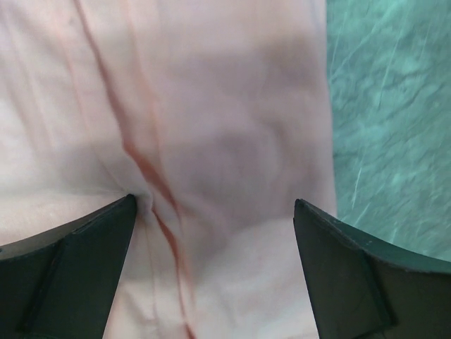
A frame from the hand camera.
**What's the forward offset of the cloth at x=190, y=106 from the fingertips along the tool axis?
A) 6 millimeters B) 41 millimeters C) 12 millimeters D) 22 millimeters**
B)

**Give me the side offset to the cloth at x=190, y=106, measured from the fingertips.**
left: 13 millimeters

